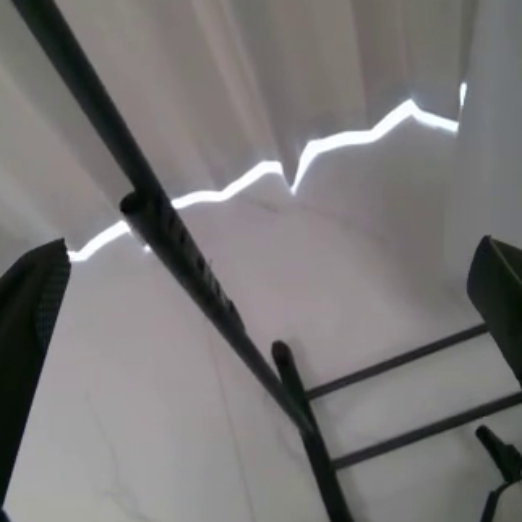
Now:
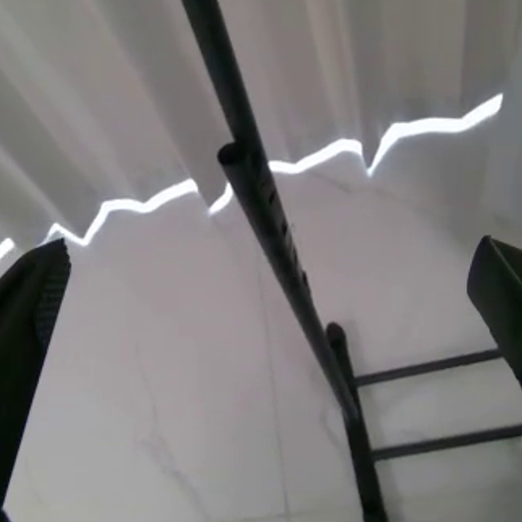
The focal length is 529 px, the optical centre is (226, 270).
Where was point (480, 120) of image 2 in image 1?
[389, 129]
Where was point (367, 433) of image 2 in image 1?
[324, 444]
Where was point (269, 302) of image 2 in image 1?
[214, 330]
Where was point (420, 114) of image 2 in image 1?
[334, 128]
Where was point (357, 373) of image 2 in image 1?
[307, 387]
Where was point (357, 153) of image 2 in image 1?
[279, 173]
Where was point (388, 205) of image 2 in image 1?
[314, 219]
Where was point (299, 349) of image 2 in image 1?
[248, 372]
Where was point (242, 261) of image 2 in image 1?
[182, 294]
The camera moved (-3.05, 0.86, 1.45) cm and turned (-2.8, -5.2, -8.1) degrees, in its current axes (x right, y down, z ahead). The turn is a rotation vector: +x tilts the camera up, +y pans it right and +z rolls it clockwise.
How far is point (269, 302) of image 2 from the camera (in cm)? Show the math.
Same point in image 1: (214, 330)
Lens distortion: small
Corrected for the turn = (214, 330) rotated by (2.8, 5.2, 8.1) degrees = (255, 305)
Parallax in x = 255 - 269 = -14 px
Pixels from centre = 255 - 226 = 29 px
Depth = (focal length × move right - pixels from centre × move ahead) / parallax = (529 × (-3.05) - 29 × 1.45) / (-14) = (-1613.45 - 42.05) / (-14) = -1655.5 / (-14) = 118.2 cm
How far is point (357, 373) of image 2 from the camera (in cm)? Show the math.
Same point in image 1: (307, 387)
Lens distortion: small
Corrected for the turn = (307, 387) rotated by (2.8, 5.2, 8.1) degrees = (340, 376)
Parallax in x = 340 - 357 = -17 px
Pixels from centre = 340 - 226 = 114 px
Depth = (focal length × move right - pixels from centre × move ahead) / parallax = (529 × (-3.05) - 114 × 1.45) / (-17) = (-1613.45 - 165.3) / (-17) = -1778.75 / (-17) = 104.6 cm
